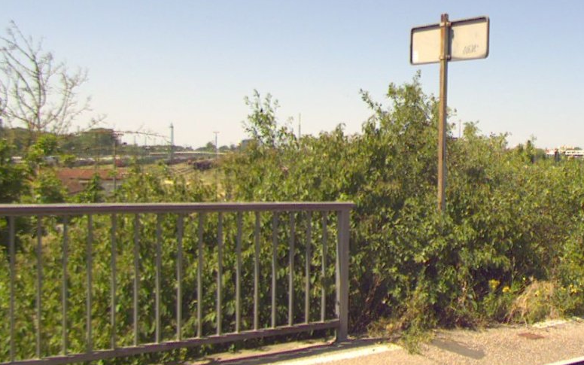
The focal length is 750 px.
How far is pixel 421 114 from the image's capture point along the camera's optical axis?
24.8 feet

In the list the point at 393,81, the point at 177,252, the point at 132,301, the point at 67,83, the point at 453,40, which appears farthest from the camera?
the point at 67,83

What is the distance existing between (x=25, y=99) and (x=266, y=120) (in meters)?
5.71

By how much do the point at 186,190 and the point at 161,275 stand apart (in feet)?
3.74

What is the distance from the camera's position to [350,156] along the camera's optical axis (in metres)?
6.50

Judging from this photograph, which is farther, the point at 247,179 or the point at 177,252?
the point at 247,179

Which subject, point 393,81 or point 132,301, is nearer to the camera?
point 132,301

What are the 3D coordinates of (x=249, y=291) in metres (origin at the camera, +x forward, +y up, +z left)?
(5.90, -0.81, 0.31)

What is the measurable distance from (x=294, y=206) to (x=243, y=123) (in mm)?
2322

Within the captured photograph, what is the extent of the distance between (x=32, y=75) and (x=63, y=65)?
575 mm

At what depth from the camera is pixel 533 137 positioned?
992 centimetres

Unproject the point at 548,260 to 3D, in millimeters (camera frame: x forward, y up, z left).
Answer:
(7766, -813, -2769)

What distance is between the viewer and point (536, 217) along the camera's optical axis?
734 cm

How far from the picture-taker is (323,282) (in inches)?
212

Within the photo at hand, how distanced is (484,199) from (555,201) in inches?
39.6

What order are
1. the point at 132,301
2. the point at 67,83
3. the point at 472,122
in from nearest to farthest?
the point at 132,301, the point at 472,122, the point at 67,83

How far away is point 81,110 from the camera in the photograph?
33.2 ft

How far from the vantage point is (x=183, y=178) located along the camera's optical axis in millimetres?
6589

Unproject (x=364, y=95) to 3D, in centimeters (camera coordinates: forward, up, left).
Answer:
(734, 82, -73)

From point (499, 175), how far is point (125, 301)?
3.70m

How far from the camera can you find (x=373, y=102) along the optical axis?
727cm

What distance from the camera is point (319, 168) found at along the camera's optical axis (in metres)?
6.51
